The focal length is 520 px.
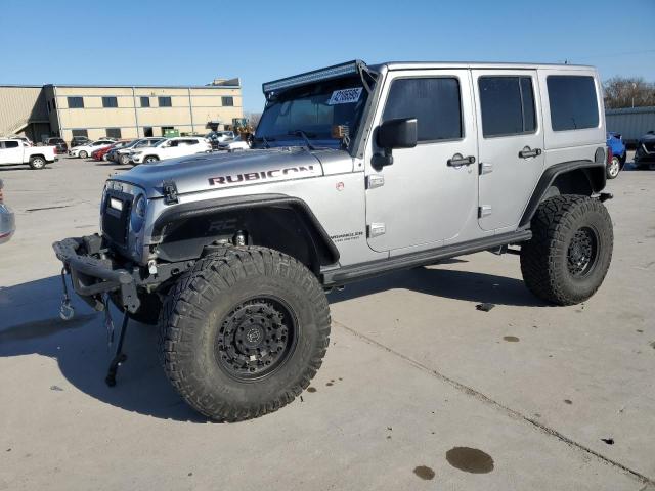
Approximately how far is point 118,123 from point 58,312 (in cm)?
6134

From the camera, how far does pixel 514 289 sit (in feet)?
17.4

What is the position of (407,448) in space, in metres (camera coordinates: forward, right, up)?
(2.75, 0.43, -1.09)

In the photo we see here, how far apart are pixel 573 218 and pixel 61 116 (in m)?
63.5

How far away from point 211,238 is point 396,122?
4.68ft

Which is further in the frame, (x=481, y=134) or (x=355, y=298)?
(x=355, y=298)

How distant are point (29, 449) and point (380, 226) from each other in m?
2.51

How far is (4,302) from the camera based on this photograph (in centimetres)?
536

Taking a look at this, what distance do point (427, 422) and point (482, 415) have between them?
337 millimetres

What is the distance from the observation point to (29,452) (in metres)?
2.82

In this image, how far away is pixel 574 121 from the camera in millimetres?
4742

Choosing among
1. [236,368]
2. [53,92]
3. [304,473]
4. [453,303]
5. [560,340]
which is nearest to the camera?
[304,473]

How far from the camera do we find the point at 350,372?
364cm

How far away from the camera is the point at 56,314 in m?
4.96

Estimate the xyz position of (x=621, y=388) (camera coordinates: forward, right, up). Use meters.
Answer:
(3.28, 1.87, -0.91)

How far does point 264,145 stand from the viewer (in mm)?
4453

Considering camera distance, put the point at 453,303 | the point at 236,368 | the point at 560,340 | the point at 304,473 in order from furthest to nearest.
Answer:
the point at 453,303 → the point at 560,340 → the point at 236,368 → the point at 304,473

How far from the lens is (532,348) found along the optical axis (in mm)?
3893

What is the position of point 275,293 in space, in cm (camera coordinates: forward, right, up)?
(307, -31, -28)

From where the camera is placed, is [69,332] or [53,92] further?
[53,92]

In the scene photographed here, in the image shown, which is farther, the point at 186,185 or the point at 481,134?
the point at 481,134

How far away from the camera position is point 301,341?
319 centimetres

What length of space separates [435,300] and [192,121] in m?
64.0
